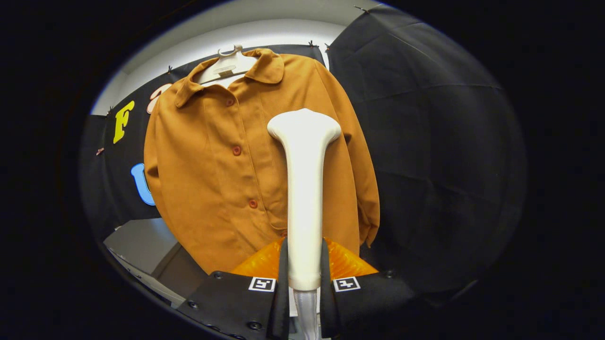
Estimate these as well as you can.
**Question:** Need depth of the shirt at pixel (212, 179) from the camera.
A: 124 mm B: 232 mm
**Answer:** B

**Question:** Which object has the greater depth, the garment steamer at pixel (304, 189) or point (420, 103)?
A: point (420, 103) B: the garment steamer at pixel (304, 189)
**Answer:** A

**Question:** How much distance lies between the garment steamer at pixel (304, 189) and the shirt at pixel (212, 179), point to point?
A: 184 mm B: 102 mm C: 331 mm
**Answer:** A

